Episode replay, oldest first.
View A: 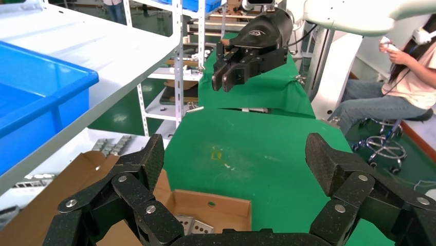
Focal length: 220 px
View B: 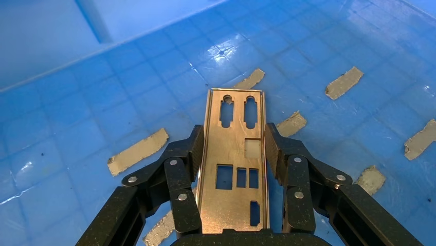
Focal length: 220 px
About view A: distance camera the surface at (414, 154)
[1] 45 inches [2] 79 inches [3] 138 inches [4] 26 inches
2
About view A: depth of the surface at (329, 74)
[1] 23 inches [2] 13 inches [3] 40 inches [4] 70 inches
4
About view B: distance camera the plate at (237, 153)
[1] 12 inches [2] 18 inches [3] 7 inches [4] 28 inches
3
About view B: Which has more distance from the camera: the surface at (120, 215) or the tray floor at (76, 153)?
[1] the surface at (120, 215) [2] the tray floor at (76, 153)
2
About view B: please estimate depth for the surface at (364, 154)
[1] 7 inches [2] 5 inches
1
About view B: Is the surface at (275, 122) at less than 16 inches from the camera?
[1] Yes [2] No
1
